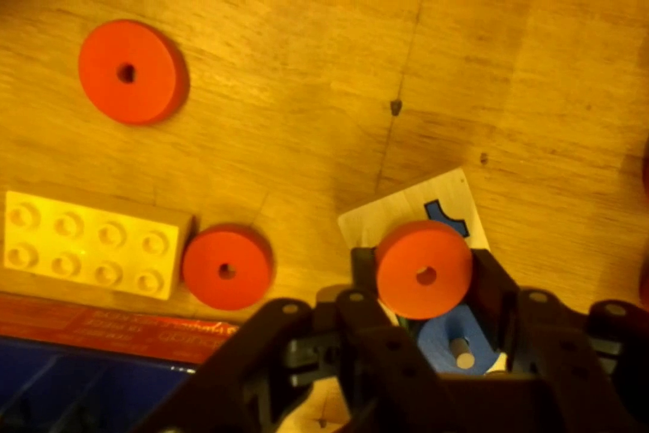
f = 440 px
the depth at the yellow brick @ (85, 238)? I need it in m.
0.168 metres
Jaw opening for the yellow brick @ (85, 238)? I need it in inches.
1.4 inches
